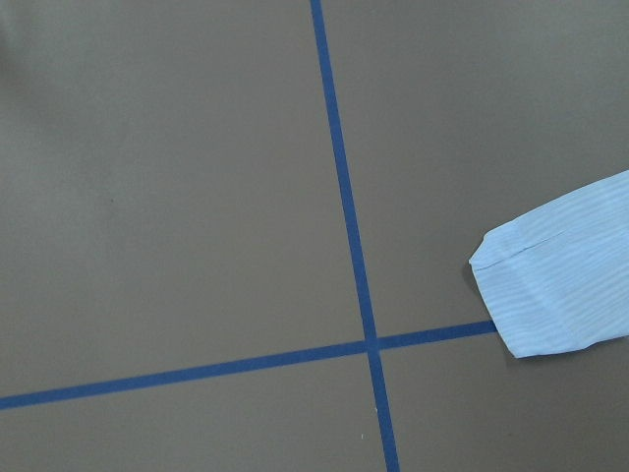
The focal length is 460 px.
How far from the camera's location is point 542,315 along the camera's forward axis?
36.2 cm

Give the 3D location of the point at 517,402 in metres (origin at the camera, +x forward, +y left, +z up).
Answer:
(0.361, -0.160, -0.130)

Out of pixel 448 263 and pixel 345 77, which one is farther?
pixel 345 77

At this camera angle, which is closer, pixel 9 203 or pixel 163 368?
pixel 163 368

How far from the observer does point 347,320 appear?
0.38 meters

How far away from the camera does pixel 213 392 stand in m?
0.38

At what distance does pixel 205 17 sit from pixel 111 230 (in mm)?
222

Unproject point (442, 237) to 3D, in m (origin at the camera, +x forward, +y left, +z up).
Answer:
(0.383, -0.107, 0.001)

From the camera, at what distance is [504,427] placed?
359 millimetres

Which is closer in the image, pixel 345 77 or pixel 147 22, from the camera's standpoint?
pixel 345 77

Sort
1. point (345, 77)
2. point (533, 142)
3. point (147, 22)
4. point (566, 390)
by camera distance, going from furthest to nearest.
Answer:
point (147, 22)
point (345, 77)
point (533, 142)
point (566, 390)

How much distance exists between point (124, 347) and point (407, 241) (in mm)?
257

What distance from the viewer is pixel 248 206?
15.82 inches

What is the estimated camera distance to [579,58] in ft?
1.31

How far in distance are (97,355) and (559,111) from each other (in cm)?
44.9

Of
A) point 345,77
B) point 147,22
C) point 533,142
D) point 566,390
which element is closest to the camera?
point 566,390

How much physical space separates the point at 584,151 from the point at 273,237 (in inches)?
10.76

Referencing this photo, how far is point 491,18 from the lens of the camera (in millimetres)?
414

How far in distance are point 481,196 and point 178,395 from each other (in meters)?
0.30

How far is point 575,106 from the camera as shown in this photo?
15.49 inches

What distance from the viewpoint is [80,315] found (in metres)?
0.40

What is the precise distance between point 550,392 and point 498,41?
30.3 centimetres

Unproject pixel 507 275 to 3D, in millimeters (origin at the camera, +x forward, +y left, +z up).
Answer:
(369, -155, -30)
